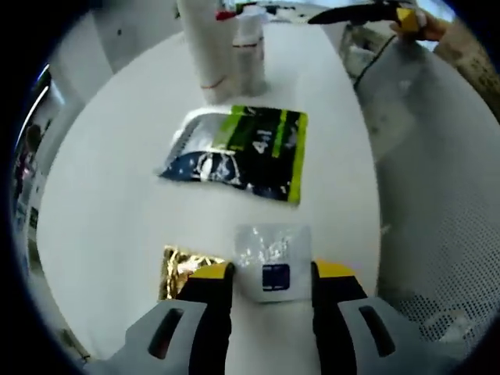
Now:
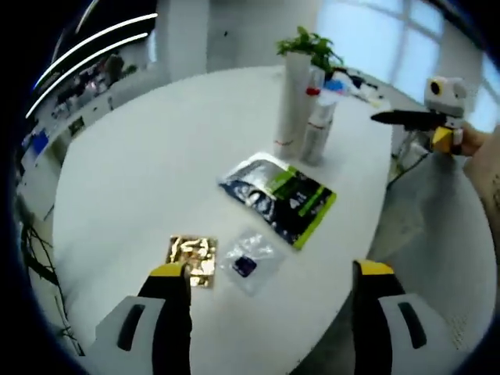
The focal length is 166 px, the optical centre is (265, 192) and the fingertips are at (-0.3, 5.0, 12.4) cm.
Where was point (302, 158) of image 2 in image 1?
[244, 91]
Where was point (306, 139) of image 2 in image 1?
[239, 66]
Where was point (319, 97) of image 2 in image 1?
[237, 17]
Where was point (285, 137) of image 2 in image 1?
[213, 76]
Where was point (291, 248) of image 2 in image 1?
[288, 204]
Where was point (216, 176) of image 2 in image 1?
[153, 169]
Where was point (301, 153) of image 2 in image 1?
[240, 86]
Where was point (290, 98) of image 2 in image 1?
[199, 29]
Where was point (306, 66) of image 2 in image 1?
out of view
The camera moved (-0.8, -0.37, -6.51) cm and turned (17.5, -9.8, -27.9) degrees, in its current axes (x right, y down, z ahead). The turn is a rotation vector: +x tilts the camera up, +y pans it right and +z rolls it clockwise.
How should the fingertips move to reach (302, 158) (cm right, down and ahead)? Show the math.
Same point in image 1: (244, 91)
Lens distortion: too large to triangulate
Depth by eye ≈ 29.2 cm
Right of the camera ≈ 6.7 cm
Down from the camera ≈ -6.0 cm
From the fingertips = (right, down, depth) − fingertips = (6.7, -6.0, 29.2) − (-0.3, 5.0, 12.4) = (7.0, -11.0, 16.8) cm
Is that point where the fingertips would close? no
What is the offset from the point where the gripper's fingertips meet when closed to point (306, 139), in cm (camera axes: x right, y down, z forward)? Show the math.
Same point in image 1: (239, 66)
Lens distortion: too large to triangulate
Depth by eye ≈ 25.9 cm
Right of the camera ≈ 6.8 cm
Down from the camera ≈ -8.7 cm
From the fingertips = (right, down, depth) − fingertips = (6.8, -8.7, 25.9) − (-0.3, 5.0, 12.4) = (7.1, -13.7, 13.5) cm
Is that point where the fingertips would close? no
